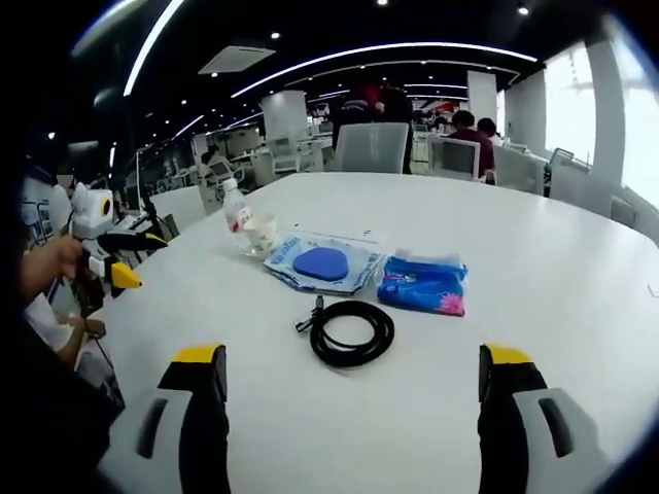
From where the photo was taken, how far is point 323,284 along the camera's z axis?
1.194 ft

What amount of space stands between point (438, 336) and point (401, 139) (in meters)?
0.995

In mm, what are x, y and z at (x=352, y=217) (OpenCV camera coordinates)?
(12, -92, 590)

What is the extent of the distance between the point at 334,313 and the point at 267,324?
106 mm

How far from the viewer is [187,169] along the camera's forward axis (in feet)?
15.004

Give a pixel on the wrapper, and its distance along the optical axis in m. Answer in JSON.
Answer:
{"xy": [421, 285], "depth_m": 0.304}

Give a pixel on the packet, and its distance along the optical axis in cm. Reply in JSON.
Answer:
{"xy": [323, 263], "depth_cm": 39.7}

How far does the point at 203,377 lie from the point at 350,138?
1.284 m

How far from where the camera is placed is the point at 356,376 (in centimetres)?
22.8

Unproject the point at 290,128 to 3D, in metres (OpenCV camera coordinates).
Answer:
(-1.495, -3.213, 4.883)

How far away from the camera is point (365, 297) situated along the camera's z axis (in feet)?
1.102

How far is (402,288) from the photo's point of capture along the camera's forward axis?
0.307m

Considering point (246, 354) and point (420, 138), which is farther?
point (420, 138)

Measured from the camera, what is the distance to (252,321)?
0.310m

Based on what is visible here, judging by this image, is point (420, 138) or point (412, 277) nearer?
point (412, 277)

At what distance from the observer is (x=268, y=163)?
3.506m

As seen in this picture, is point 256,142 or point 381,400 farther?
point 256,142

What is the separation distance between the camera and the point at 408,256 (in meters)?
0.324

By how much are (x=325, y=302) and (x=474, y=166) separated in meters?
1.837

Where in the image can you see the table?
(535, 258)
